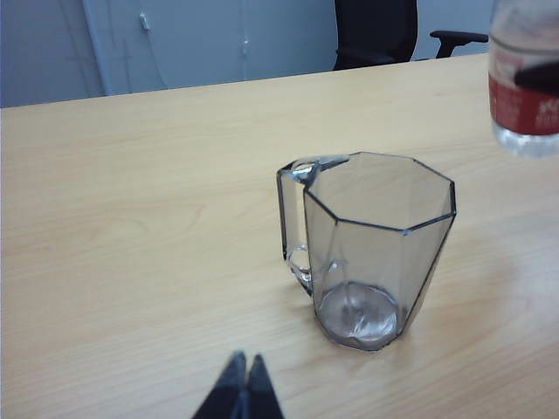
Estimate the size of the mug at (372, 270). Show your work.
True span: about 12.1 cm
Endpoints: (363, 152), (378, 348)
Span in pixels = sqrt((378 - 363)^2 + (348 - 152)^2) = 197 px
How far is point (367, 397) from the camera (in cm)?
22.3
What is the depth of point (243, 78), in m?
1.89
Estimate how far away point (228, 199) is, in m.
0.39
